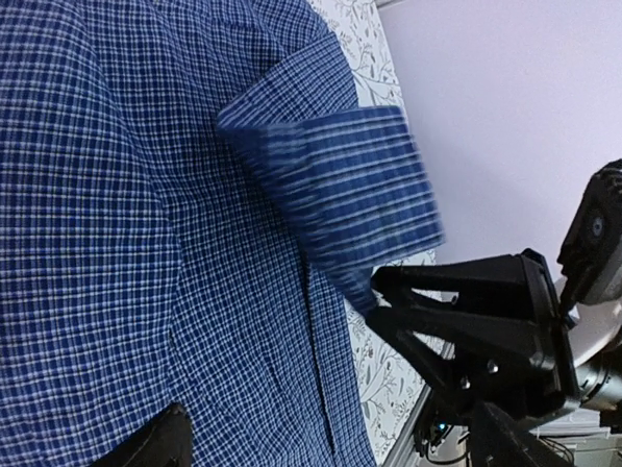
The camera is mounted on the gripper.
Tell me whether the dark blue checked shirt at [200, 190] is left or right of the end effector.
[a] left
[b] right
[a]
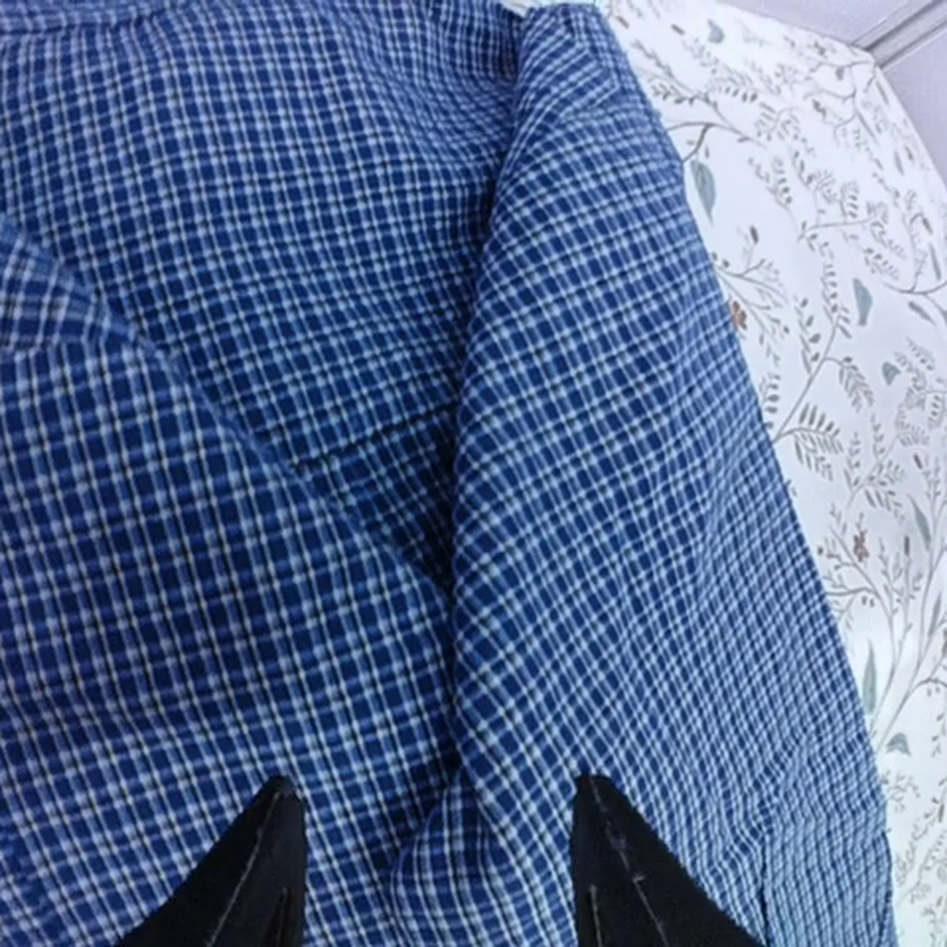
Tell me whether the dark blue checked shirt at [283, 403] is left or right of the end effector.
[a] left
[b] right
[a]
